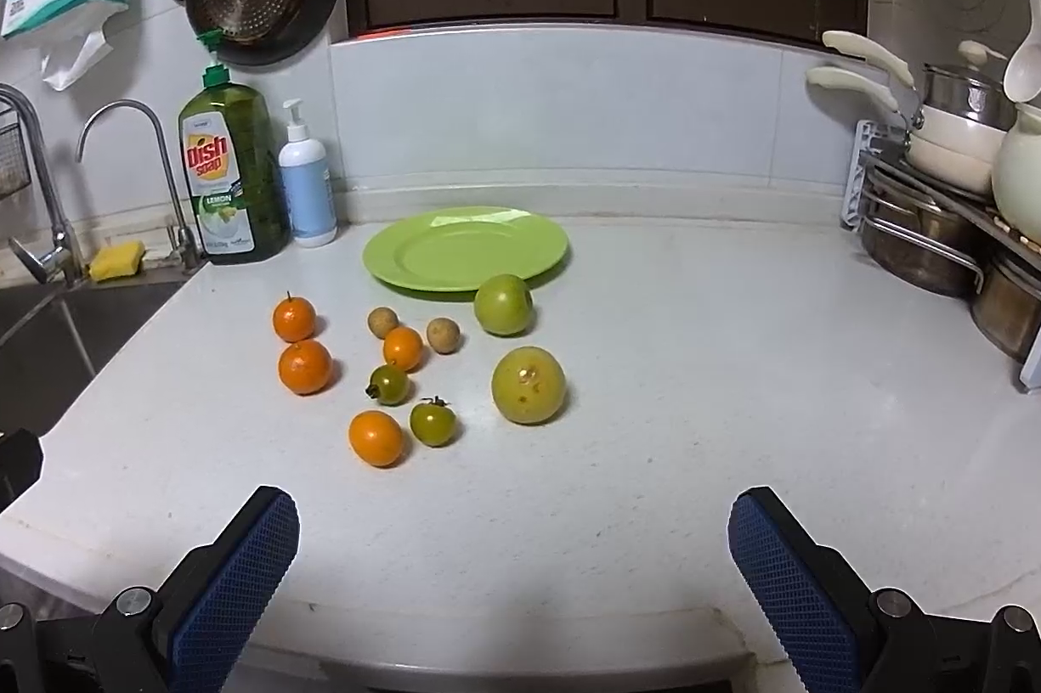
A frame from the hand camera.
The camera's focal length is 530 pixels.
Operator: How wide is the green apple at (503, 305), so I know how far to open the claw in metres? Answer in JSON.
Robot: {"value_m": 0.047}
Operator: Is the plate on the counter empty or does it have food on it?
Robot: The plate is empty.
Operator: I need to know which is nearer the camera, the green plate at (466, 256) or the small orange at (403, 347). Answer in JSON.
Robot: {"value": "small orange"}
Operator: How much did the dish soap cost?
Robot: The photo doesn't show the price of the dish soap, so I can't tell.
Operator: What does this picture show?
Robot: A white kitchen counter holds an assortment of small orange, green and brown fruits near a plate, with soap bottles and a sink on the left, pots on a rack on the right, and two gripper fingers in the foreground.
